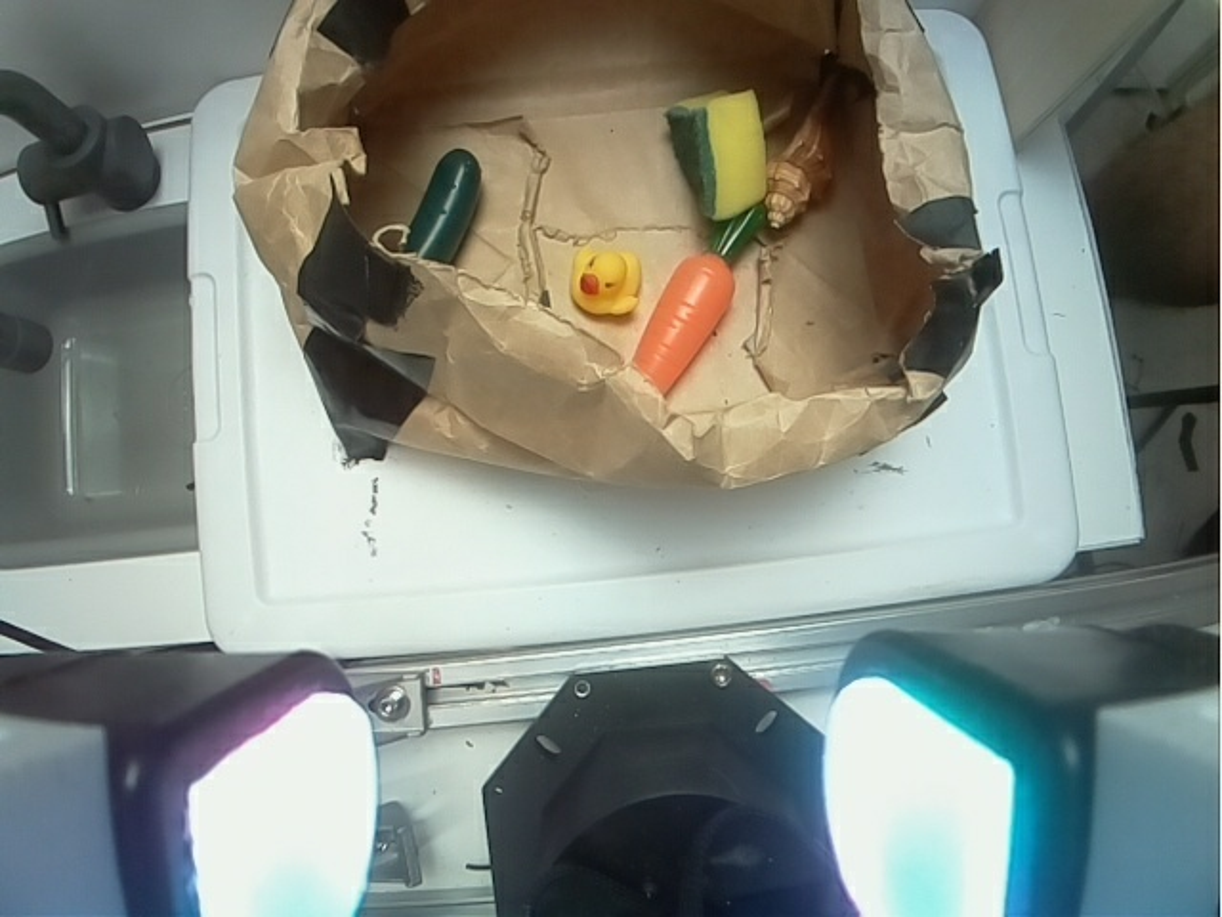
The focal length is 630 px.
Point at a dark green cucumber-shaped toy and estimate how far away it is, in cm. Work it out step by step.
Pixel: (440, 228)
Opposite edges: (425, 196), (472, 216)
Size in pixels = sqrt((472 - 425)^2 + (216 - 196)^2) = 51 px
Physical size ≈ 2.3 cm
Depth = focal length * physical size / size in pixels = 630 * 2.3 / 51 = 28.4 cm
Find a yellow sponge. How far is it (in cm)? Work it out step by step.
Pixel: (715, 128)
Opposite edges: (709, 96), (734, 214)
Size in pixels = sqrt((734 - 709)^2 + (214 - 96)^2) = 121 px
Physical size ≈ 4.8 cm
Depth = focal length * physical size / size in pixels = 630 * 4.8 / 121 = 25.0 cm
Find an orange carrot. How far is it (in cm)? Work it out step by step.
Pixel: (697, 295)
Opposite edges: (658, 302), (709, 336)
Size in pixels = sqrt((709 - 658)^2 + (336 - 302)^2) = 61 px
Physical size ≈ 2.7 cm
Depth = focal length * physical size / size in pixels = 630 * 2.7 / 61 = 27.9 cm
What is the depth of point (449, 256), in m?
0.287
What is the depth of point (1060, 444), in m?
0.281
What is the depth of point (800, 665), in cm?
28.0
